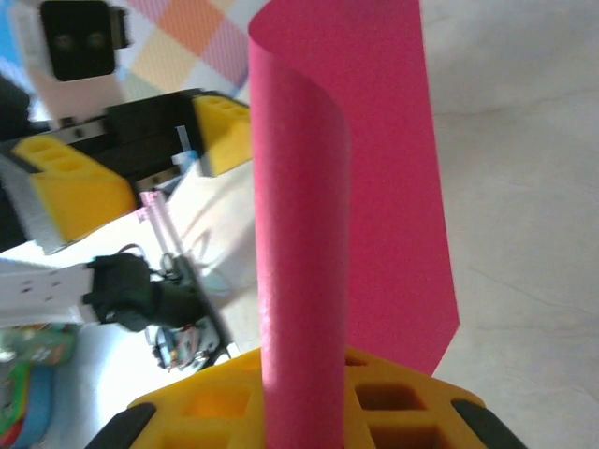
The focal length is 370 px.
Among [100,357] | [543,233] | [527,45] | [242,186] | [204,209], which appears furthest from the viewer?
[100,357]

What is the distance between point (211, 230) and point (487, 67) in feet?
1.416

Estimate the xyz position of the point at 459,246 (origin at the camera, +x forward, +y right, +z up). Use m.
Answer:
(0.324, 0.145, -0.018)

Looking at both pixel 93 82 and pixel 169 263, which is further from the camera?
pixel 169 263

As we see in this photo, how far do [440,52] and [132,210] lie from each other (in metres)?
0.385

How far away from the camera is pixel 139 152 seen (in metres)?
0.250

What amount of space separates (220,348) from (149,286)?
124 mm

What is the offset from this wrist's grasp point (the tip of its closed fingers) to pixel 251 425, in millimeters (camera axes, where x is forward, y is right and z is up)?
(-35, -8, 3)

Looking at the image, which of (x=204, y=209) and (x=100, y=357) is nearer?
(x=204, y=209)

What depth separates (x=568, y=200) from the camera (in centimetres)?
28.0

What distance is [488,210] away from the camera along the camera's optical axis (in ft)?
1.042

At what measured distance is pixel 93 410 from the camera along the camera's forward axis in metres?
0.649

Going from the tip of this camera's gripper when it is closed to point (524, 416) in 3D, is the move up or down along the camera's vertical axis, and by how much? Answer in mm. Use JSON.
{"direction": "down", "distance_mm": 99}

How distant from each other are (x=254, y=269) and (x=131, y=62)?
43.1 cm

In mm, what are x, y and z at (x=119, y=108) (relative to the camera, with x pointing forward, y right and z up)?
(233, -112, 75)

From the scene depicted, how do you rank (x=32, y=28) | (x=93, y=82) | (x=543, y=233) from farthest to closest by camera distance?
(x=543, y=233)
(x=93, y=82)
(x=32, y=28)

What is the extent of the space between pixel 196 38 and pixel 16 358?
69.9 centimetres

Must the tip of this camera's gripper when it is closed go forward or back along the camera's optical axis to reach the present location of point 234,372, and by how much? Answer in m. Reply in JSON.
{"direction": "back", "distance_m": 0.017}

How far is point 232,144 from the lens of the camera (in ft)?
0.840

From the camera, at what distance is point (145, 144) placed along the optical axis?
0.827 ft

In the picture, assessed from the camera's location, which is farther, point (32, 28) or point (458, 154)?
point (458, 154)

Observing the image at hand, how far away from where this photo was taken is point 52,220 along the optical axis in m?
0.164

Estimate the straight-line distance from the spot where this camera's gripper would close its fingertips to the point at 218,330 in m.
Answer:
0.431

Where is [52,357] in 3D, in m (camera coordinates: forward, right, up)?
(0.757, -0.504, -0.275)

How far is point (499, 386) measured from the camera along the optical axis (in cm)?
27.1

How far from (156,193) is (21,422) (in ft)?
1.703

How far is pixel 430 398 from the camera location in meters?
0.064
